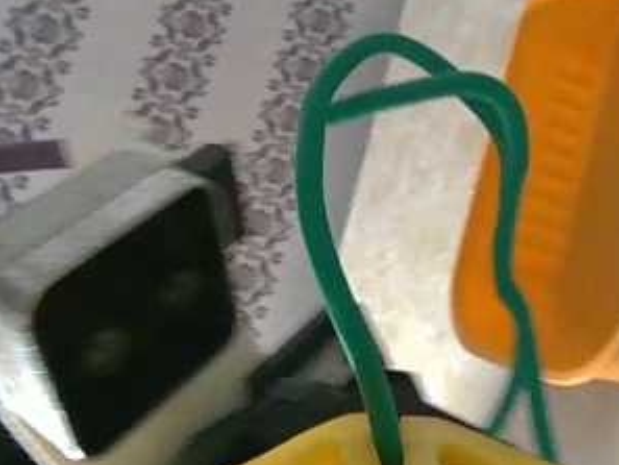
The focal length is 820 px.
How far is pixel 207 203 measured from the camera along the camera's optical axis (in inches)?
6.12

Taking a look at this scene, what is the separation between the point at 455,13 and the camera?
744 mm

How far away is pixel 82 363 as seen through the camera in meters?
0.15

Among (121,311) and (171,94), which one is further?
(171,94)

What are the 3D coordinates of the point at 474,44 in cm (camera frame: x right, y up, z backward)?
(14.2, 16.2, -68.9)

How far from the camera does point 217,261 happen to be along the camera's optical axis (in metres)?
0.17

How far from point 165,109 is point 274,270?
0.670 feet

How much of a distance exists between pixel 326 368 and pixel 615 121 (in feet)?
1.11

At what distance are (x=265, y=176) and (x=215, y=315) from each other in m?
0.73

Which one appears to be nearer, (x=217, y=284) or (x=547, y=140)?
(x=217, y=284)

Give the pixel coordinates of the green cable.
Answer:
[342, 311]

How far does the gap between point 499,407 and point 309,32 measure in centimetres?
55.3

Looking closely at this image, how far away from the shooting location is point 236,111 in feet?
2.90

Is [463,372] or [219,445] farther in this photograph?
[463,372]

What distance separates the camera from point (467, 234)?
0.48 meters

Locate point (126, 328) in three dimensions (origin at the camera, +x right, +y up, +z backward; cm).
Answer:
(-3.2, -1.7, -15.2)

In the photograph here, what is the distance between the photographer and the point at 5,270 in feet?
0.45

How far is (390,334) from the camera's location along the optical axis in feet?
2.25
